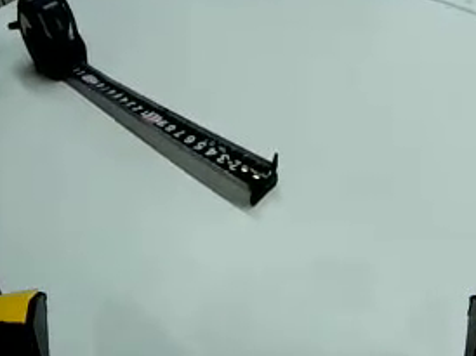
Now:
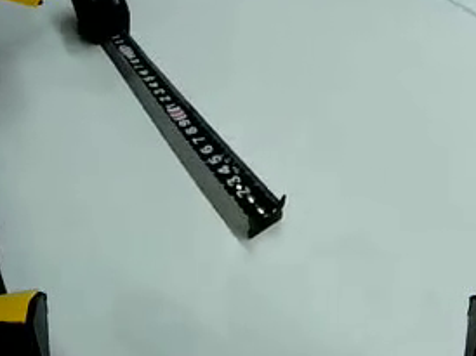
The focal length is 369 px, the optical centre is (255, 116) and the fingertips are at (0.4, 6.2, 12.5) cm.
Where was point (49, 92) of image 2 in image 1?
[19, 130]
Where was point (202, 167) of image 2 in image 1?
[188, 155]
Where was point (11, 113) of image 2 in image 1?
out of view
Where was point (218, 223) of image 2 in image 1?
[216, 199]
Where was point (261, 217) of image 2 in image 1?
[258, 182]
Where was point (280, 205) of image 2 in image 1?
[274, 167]
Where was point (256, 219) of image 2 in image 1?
[254, 185]
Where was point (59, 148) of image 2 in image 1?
[42, 173]
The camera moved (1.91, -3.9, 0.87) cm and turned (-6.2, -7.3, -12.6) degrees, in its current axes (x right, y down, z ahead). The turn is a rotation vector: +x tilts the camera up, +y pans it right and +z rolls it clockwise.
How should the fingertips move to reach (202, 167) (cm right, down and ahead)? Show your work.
Same point in image 1: (188, 155)
Lens distortion: small
Without the rotation = (188, 155) rotated by (6.2, 7.3, 12.6) degrees = (233, 105)
Disparity in y = 105 - 167 = -62 px
Pixels from centre = 105 - 116 = -11 px
Depth = (focal length × move down - pixels from centre × move ahead) / disparity = (369 × (-3.9) - (-11) × 0.87) / (-62) = (-1439.1 - (-9.57)) / (-62) = -1429.53 / (-62) = 23.1 cm
Right of the camera = (x - centre x) × depth / focal length = (202 - 255) × 23.1 / 369 = -3.3 cm
Down from the camera = (y - centre y) × depth / focal length = (167 - 116) × 23.1 / 369 = 3.2 cm
From the fingertips = (right, down, depth) - fingertips = (-3.3, 3.2, 23.1) - (0.4, 6.2, 12.5) = (-3.7, -3.0, 10.6) cm
Would the fingertips close on that exact spot? no
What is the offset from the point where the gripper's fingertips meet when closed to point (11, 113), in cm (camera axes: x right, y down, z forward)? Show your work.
Same point in image 1: out of view, so can't triangulate
Depth ≈ 26.3 cm
Right of the camera ≈ -20.7 cm
Down from the camera ≈ -0.3 cm
From the fingertips = (right, down, depth) - fingertips = (-20.7, -0.3, 26.3) - (0.4, 6.2, 12.5) = (-21.1, -6.5, 13.8) cm
Would the fingertips close on that exact spot? no
